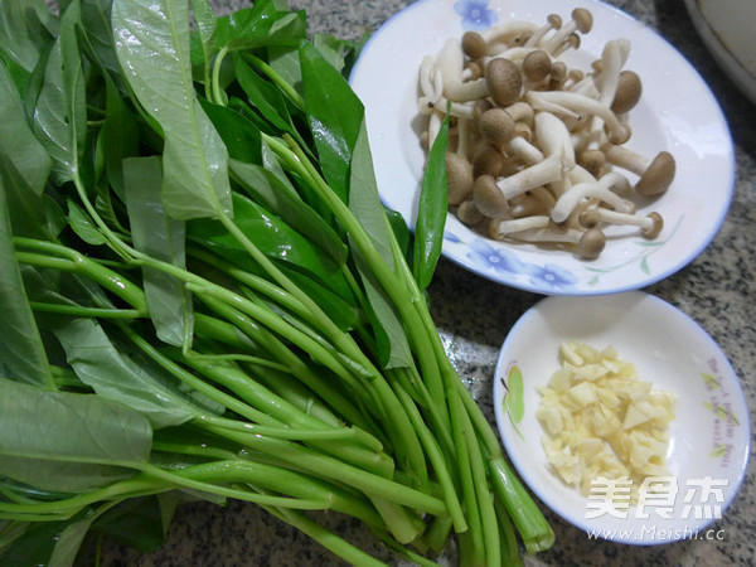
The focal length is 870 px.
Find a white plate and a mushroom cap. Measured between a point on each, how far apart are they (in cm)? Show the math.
White plate: pixel (655, 364), depth ≈ 38.0 cm
Mushroom cap: pixel (458, 178), depth ≈ 38.0 cm
Offset in the image plane ≈ 11.9 cm
Depth offset = 38.0 − 38.0 = 0.0 cm
Straight-line distance = √(offset in the image plane² + depth offset²) = √(11.9² + 0.0²) = 11.9 cm
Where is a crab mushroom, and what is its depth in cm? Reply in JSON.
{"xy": [580, 107], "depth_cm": 40.4}
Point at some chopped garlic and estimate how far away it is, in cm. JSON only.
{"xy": [602, 420], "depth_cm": 35.4}
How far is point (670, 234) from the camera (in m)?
0.39
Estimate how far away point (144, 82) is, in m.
0.29
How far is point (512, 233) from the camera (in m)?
0.39
